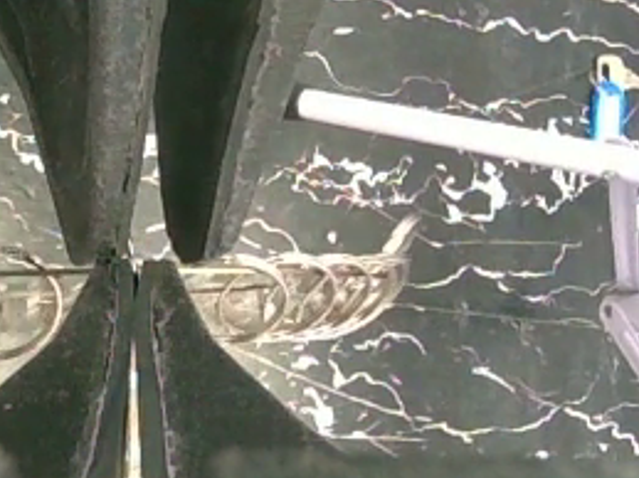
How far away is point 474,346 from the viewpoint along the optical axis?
51.1 cm

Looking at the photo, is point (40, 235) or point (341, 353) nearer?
point (40, 235)

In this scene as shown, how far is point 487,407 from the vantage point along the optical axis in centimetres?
51.2

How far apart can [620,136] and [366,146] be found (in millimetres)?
169

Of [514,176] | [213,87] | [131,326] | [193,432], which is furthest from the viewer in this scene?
[514,176]

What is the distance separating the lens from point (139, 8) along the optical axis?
0.12 m

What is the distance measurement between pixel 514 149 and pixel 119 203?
0.925 ft

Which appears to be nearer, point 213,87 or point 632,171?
point 213,87

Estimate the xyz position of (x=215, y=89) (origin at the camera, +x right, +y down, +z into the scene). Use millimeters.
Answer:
(-15, -21, 137)

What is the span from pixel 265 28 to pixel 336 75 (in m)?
0.35

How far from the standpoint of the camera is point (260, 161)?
142 millimetres

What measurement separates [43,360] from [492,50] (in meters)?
0.46

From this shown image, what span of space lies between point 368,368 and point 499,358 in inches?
3.11

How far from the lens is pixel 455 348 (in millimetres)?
504

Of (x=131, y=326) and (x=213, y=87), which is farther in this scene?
(x=213, y=87)

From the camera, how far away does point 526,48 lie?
54.5 centimetres

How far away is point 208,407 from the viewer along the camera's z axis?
9.0cm

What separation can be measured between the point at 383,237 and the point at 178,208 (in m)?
0.34

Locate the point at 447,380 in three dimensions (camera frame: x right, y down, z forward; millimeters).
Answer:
(61, 68, 500)

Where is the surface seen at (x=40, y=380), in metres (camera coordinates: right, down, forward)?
(-0.027, 0.014, 0.094)

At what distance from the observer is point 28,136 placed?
39.3cm

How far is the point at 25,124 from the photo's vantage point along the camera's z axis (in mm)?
393

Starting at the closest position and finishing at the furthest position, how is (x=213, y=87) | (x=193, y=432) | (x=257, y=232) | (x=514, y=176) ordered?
(x=193, y=432) → (x=213, y=87) → (x=257, y=232) → (x=514, y=176)
